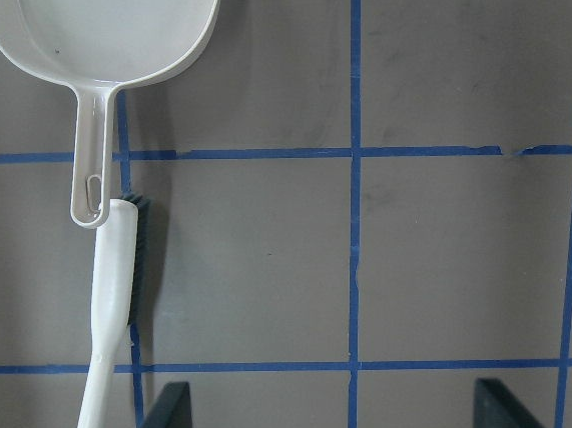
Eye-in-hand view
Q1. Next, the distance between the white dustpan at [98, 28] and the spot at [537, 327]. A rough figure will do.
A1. About 57 centimetres

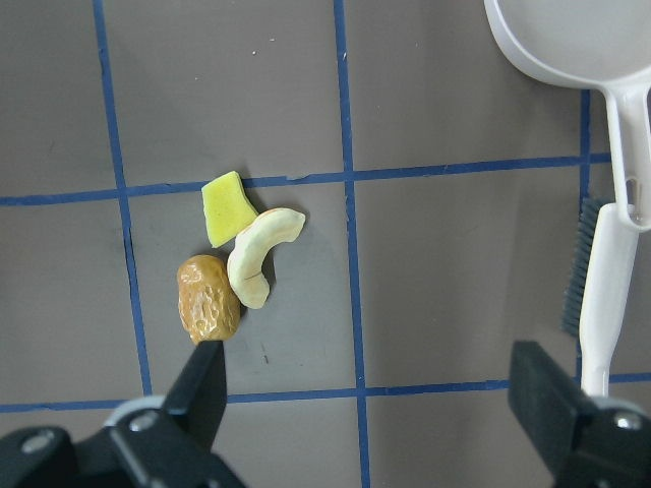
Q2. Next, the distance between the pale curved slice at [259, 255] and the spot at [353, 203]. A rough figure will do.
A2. About 11 centimetres

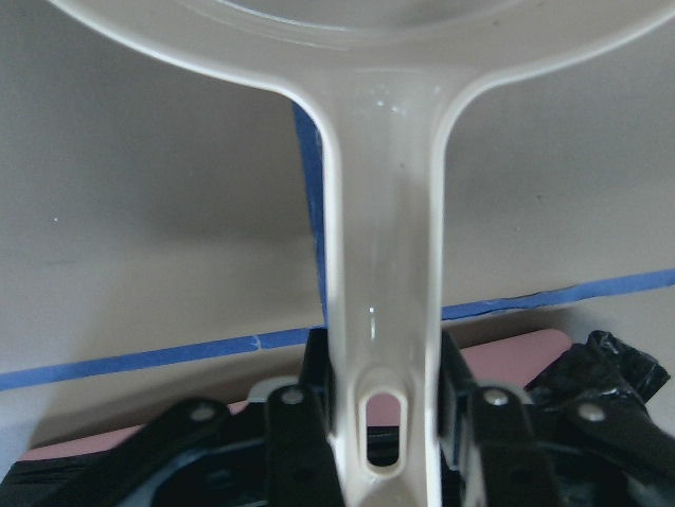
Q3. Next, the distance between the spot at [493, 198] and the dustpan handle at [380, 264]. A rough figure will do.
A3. About 10 centimetres

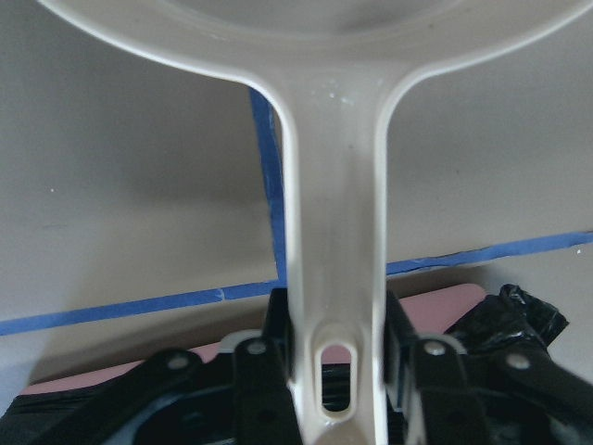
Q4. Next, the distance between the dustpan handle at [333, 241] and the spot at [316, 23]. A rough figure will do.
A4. About 9 centimetres

